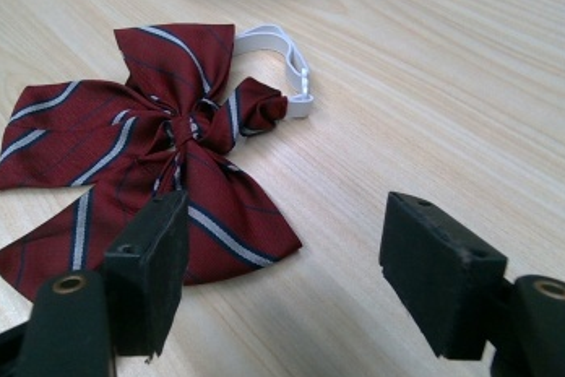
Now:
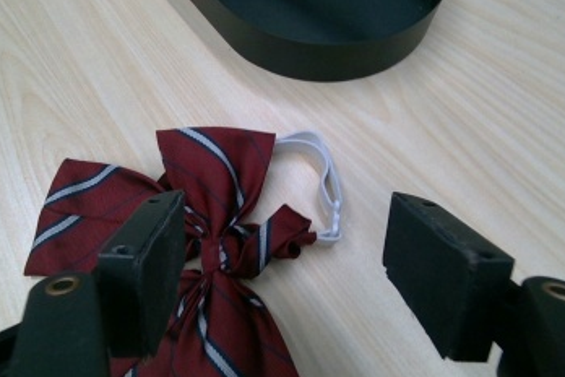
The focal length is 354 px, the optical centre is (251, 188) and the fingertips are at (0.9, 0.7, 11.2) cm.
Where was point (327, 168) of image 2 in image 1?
[290, 49]
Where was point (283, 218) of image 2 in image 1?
[250, 87]
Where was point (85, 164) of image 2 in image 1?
[48, 87]
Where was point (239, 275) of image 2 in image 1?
[212, 142]
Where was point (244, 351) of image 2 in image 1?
[227, 209]
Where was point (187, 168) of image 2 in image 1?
[150, 61]
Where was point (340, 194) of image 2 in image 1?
[306, 66]
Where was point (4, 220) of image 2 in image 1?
out of view
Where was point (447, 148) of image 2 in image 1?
[406, 26]
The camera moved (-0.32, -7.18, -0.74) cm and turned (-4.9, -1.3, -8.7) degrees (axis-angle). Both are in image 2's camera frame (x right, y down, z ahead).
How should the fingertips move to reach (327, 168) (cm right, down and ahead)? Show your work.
Same point in image 1: (290, 49)
Lens distortion: small
With the camera's turn undone = (290, 49) rotated by (4.9, 1.3, 8.7) degrees = (324, 21)
Parallax in y = 21 - 168 = -147 px
Pixels from centre = 21 - 188 = -167 px
Depth = (focal length * move down - pixels from centre * move ahead) / parallax = (354 * (-7.18) - (-167) * (-0.74)) / (-147) = (-2541.72 - 123.58) / (-147) = -2665.3 / (-147) = 18.1 cm
Right of the camera = (x - centre x) * depth / focal length = (327 - 251) * 18.1 / 354 = 3.9 cm
Down from the camera = (y - centre y) * depth / focal length = (168 - 188) * 18.1 / 354 = -1.0 cm
From the fingertips = (right, down, depth) - fingertips = (3.9, -1.0, 18.1) - (0.9, 0.7, 11.2) = (3.0, -1.7, 6.9) cm
Between the fingers? no
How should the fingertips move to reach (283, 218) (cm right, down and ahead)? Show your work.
Same point in image 1: (250, 87)
Lens distortion: small
With the camera's turn undone = (250, 87) rotated by (4.9, 1.3, 8.7) degrees = (276, 55)
Parallax in y = 55 - 218 = -163 px
Pixels from centre = 55 - 188 = -133 px
Depth = (focal length * move down - pixels from centre * move ahead) / parallax = (354 * (-7.18) - (-133) * (-0.74)) / (-163) = (-2541.72 - 98.42) / (-163) = -2640.14 / (-163) = 16.2 cm
Right of the camera = (x - centre x) * depth / focal length = (283 - 251) * 16.2 / 354 = 1.5 cm
Down from the camera = (y - centre y) * depth / focal length = (218 - 188) * 16.2 / 354 = 1.4 cm
From the fingertips = (right, down, depth) - fingertips = (1.5, 1.4, 16.2) - (0.9, 0.7, 11.2) = (0.6, 0.7, 5.0) cm
Between the fingers? no
